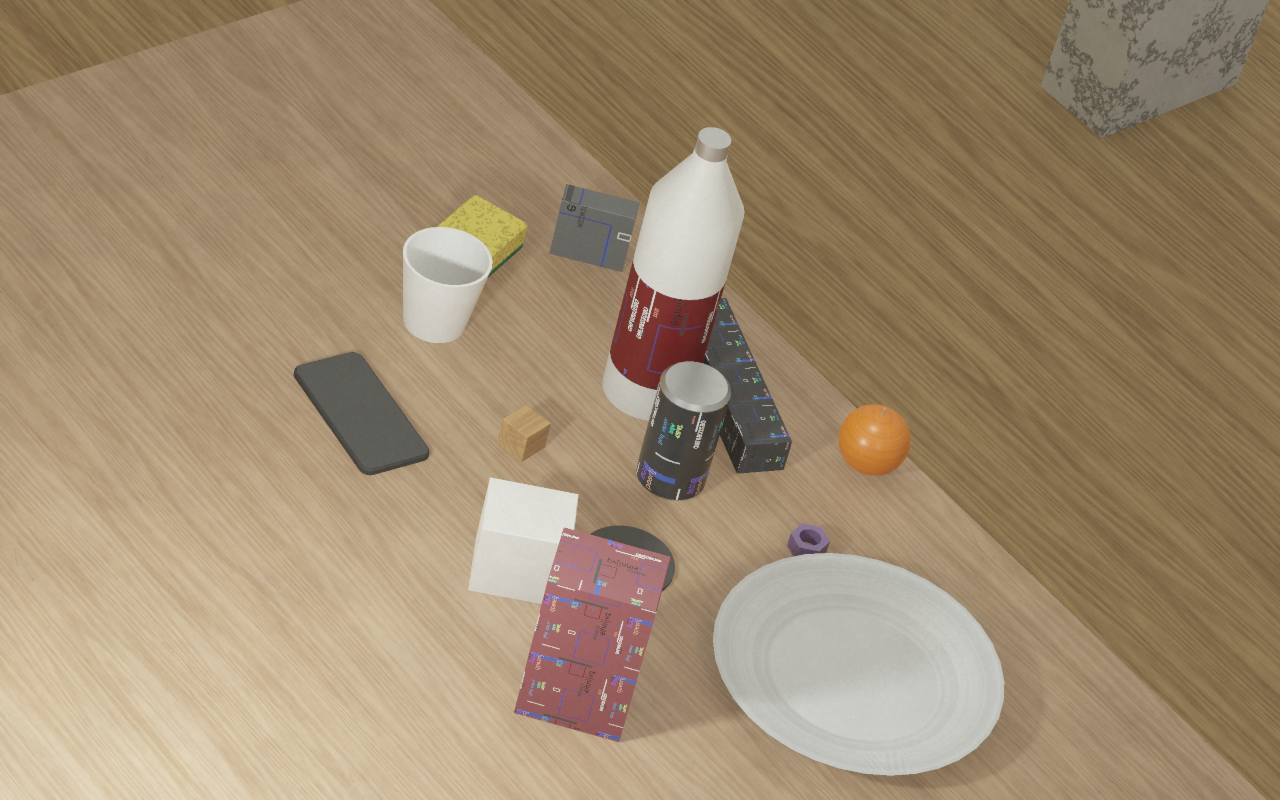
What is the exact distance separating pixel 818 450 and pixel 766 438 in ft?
0.261

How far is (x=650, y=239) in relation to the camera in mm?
3330

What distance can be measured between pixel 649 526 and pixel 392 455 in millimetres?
243

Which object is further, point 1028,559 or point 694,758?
point 1028,559

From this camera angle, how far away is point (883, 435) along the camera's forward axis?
11.208 feet

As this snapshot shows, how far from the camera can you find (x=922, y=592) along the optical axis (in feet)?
10.925

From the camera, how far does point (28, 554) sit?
3.175m

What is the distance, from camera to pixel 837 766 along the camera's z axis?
3.148 metres

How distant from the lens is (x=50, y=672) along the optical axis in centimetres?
308.2

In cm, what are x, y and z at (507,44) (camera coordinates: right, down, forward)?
(-19.3, -51.7, 532.5)

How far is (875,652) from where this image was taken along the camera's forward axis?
3283mm

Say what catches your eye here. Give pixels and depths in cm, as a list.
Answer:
- box (591, 634): 307.0 cm
- phone (361, 413): 337.3 cm

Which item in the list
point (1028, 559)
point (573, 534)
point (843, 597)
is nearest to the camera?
point (573, 534)

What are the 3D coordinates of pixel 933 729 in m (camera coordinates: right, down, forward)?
(0.258, 0.290, 3.222)

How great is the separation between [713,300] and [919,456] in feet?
4.975

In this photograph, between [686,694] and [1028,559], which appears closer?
[686,694]

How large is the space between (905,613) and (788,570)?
11.3cm

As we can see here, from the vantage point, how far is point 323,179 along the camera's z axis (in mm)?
3618
